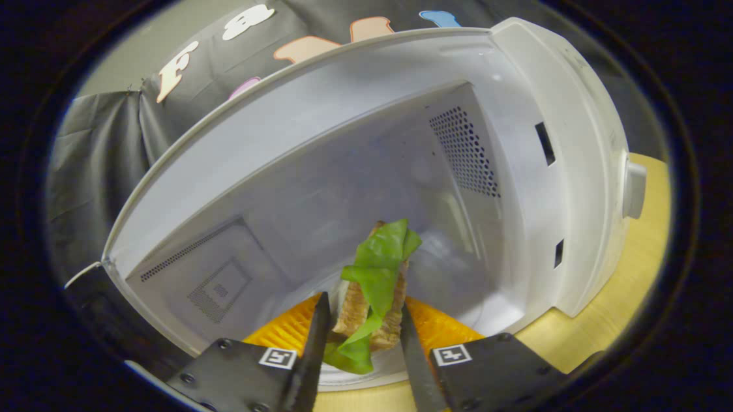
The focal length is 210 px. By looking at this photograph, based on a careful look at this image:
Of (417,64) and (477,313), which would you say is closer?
(417,64)

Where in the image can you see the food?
[373, 294]

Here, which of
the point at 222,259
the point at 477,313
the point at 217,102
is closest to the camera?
the point at 477,313

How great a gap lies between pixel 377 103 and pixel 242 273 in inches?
12.47

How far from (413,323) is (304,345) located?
2.21 inches

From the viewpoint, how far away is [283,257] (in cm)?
36.7

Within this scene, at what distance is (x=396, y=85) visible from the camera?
0.061 m

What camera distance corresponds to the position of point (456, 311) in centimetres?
15.5

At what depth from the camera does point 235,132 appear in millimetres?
60

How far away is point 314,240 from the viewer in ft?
1.298

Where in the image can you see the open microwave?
(528, 164)

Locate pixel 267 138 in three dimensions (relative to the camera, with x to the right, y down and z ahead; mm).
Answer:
(-34, -26, 62)

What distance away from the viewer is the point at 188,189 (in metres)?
0.064

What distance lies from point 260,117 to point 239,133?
0.010 meters

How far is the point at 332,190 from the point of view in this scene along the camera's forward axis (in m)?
0.376

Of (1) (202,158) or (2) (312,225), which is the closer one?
(1) (202,158)

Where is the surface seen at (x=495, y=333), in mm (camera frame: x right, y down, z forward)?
(104, 114, 110)

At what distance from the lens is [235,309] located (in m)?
0.197

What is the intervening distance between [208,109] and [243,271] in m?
0.591
